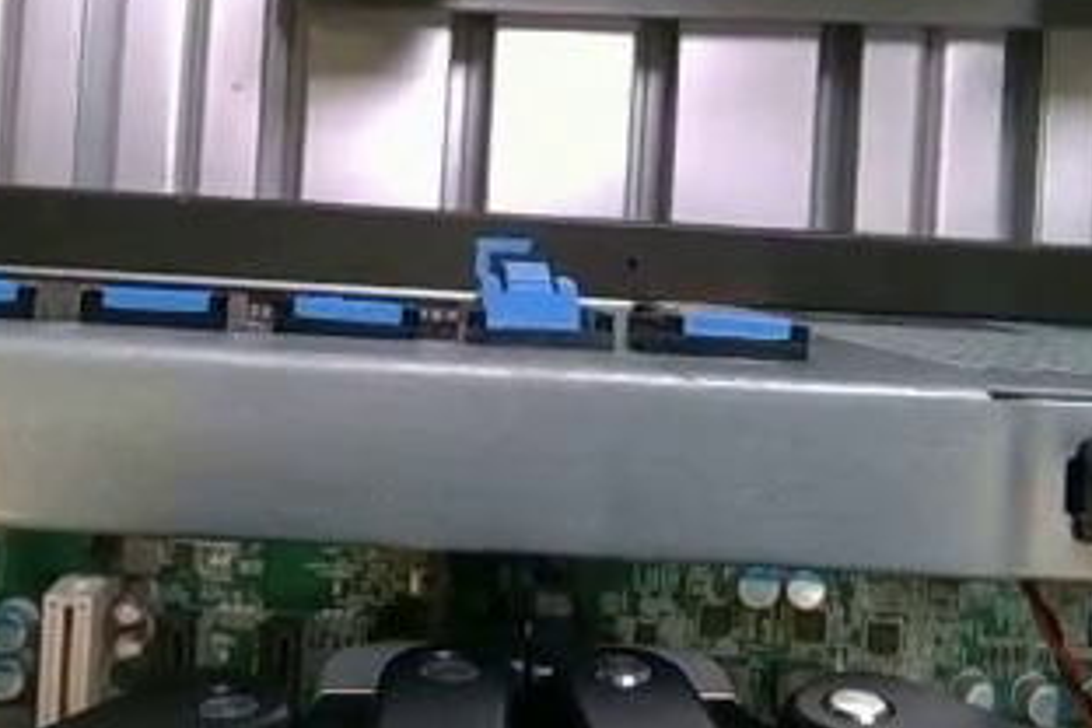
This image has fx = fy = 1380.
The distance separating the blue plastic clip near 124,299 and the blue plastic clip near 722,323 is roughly 0.063 metres.
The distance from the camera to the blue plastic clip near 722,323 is 0.147 metres.
